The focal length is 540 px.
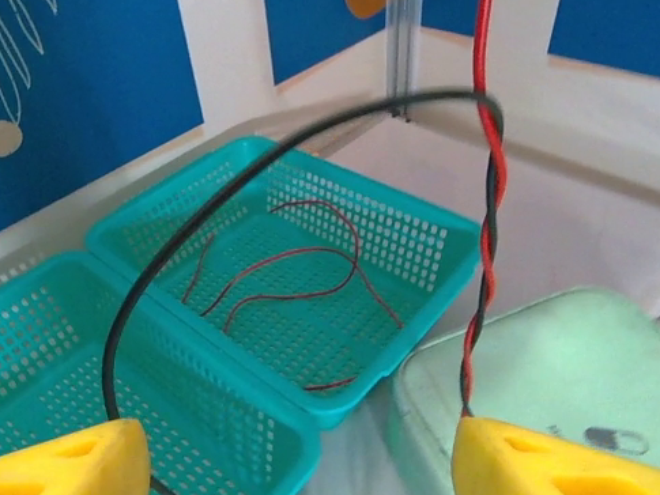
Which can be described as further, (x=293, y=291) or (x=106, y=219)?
(x=293, y=291)

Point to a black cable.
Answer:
(204,207)

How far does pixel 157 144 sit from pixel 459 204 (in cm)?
39.8

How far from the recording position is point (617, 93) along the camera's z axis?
73.6 centimetres

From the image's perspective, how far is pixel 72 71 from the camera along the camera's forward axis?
515mm

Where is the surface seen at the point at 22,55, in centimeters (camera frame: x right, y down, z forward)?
(-28.5, -17.9, 47.3)

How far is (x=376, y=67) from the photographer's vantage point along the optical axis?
899mm

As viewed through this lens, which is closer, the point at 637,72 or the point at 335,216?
the point at 335,216

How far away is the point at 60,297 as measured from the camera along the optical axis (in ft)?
1.737

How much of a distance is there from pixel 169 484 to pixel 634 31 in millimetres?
736

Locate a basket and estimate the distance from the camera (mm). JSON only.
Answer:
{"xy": [419, 242], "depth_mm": 574}

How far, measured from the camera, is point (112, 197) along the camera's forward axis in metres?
0.612

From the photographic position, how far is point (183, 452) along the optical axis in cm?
47.0

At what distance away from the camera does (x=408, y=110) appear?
0.956 meters

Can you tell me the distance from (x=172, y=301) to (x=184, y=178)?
7.92 inches

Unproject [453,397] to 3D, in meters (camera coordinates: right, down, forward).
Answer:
(0.093, 0.113, 0.410)

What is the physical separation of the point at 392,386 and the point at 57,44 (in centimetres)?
44.1

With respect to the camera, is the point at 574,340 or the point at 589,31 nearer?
the point at 574,340

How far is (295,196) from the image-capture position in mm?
668
